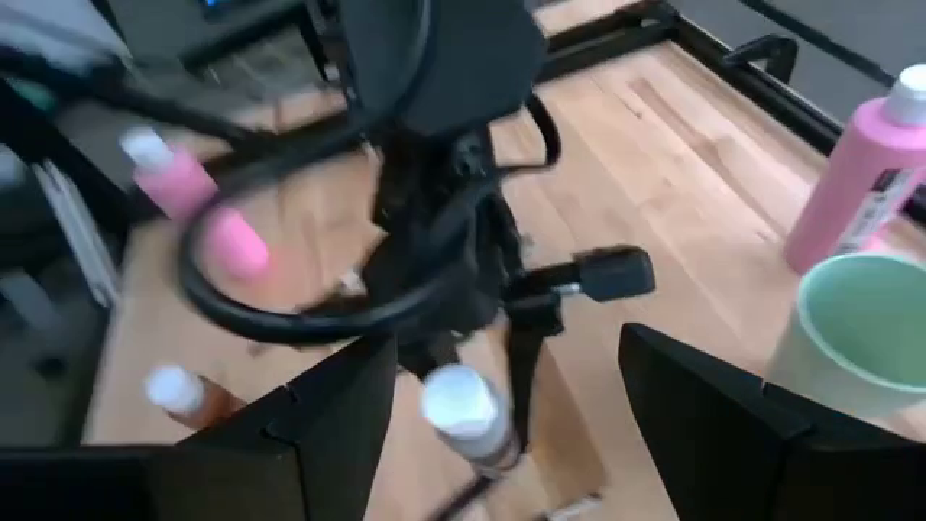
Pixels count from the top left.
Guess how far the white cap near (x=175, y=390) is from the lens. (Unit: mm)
The white cap near (x=175, y=390) sits about 308 mm away.
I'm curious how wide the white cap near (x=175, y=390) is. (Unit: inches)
1.4 in, roughly.
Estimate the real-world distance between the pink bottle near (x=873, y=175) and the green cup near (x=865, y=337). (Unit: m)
Straight line: 0.102 m.
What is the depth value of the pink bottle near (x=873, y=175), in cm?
Looks like 28.6 cm.
